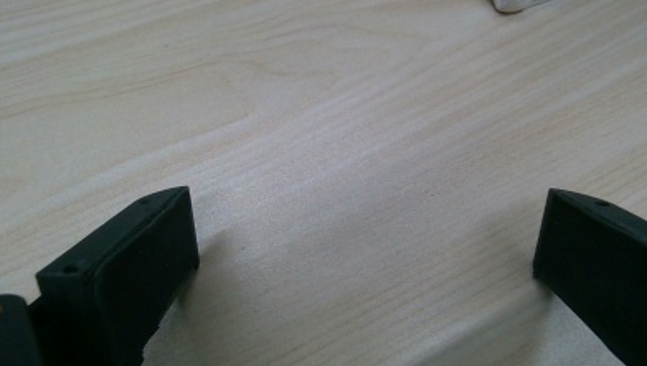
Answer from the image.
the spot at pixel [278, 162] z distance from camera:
115 millimeters
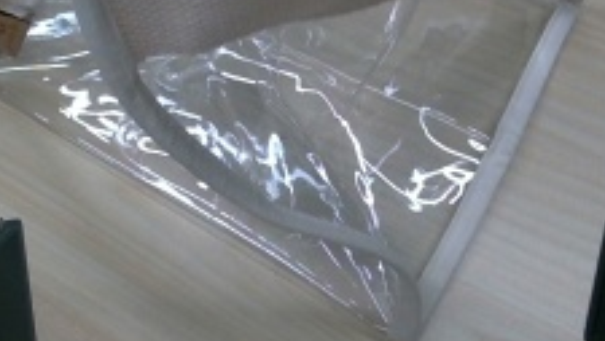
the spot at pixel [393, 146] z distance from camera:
265 millimeters
